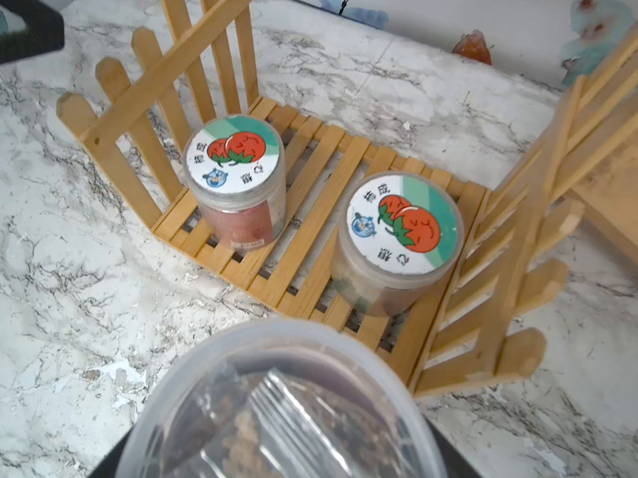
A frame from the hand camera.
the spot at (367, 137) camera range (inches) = 16.5
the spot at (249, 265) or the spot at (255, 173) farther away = spot at (249, 265)
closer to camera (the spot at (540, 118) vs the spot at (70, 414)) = spot at (70, 414)
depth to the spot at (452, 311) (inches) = 11.7
